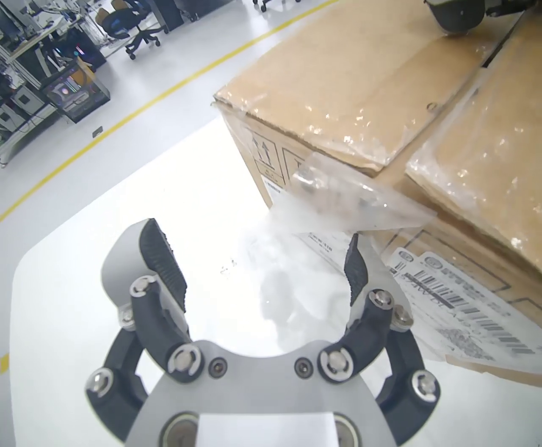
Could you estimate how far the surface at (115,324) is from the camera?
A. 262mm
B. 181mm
A
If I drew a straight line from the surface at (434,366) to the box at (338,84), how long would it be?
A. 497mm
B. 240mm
B
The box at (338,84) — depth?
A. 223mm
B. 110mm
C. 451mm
B
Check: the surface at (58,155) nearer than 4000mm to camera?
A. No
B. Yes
B
